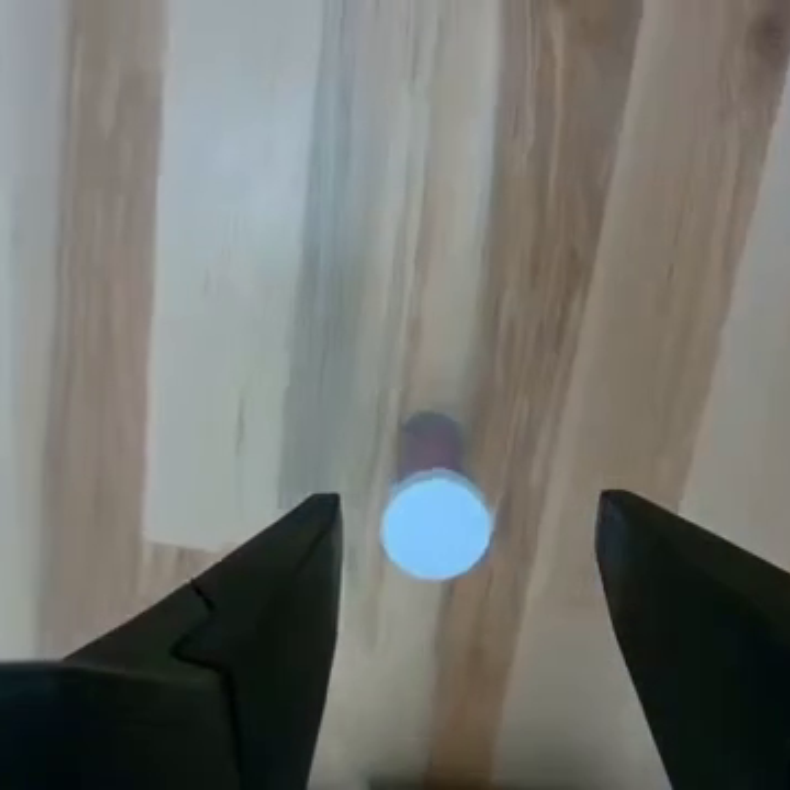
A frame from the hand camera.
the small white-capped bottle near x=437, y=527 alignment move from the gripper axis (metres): 0.002 to the left; 0.029 down
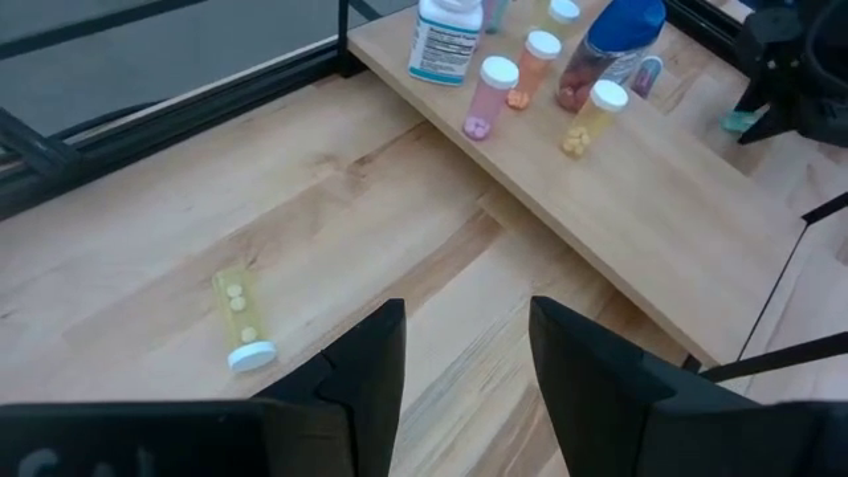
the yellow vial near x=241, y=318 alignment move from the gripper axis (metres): 0.132 to the left; 0.086 down
